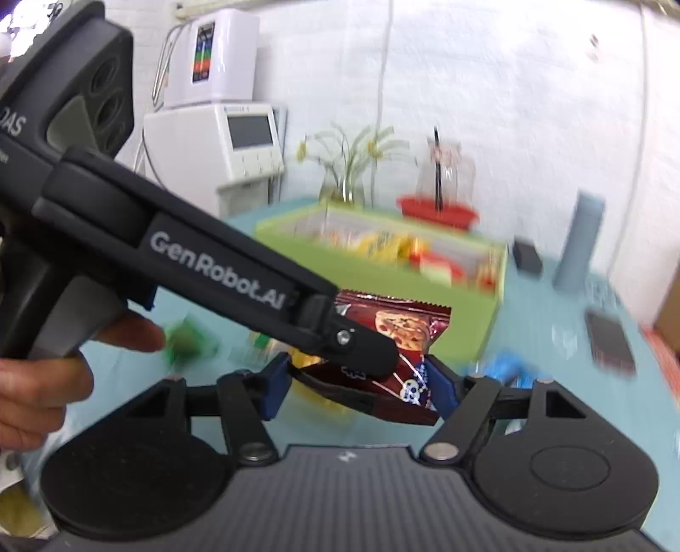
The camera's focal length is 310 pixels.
Question: Give the depth of the surface at [586, 312] relative to the camera.
Answer: 419 millimeters.

Question: Identify whichever of the surface at [468, 23] and the surface at [566, 397] lies farther from the camera.
Answer: I think the surface at [468, 23].

Question: Along the viewing direction, how far away is the surface at [315, 202]?
Answer: Depth: 843 millimeters.

Question: 1000 millimeters — is the surface at [497, 115] closer than that to the camera? (yes/no)
Answer: yes

